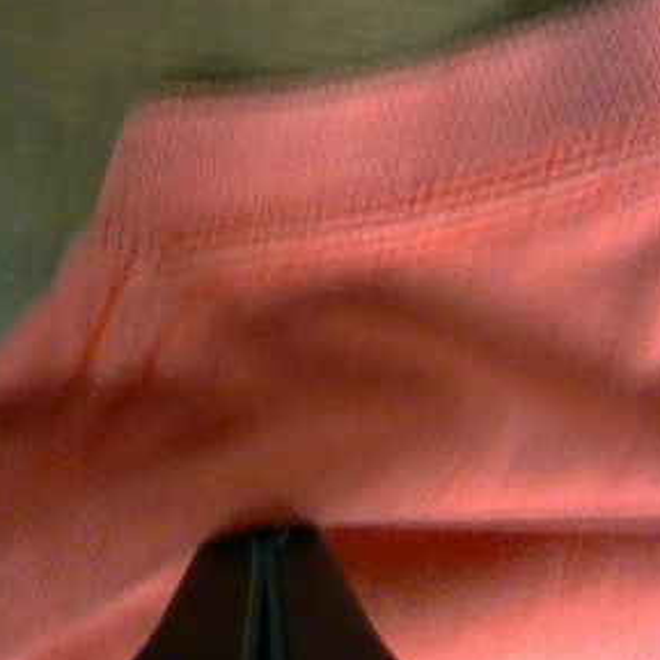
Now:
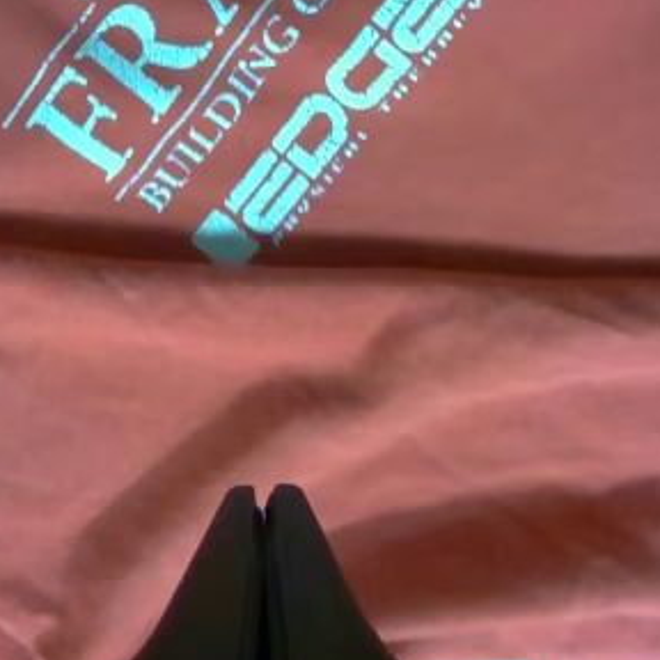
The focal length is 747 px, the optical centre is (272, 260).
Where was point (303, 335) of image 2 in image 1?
out of view
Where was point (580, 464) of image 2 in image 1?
out of view
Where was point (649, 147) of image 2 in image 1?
out of view
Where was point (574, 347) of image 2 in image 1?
out of view
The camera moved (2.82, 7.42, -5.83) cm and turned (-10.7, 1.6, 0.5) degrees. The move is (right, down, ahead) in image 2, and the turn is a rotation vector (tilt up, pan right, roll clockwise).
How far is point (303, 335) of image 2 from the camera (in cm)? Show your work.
In image 1: out of view, so can't triangulate
Depth ~ 19.7 cm
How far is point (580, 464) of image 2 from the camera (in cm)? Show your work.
In image 1: out of view, so can't triangulate
Depth ~ 21.2 cm
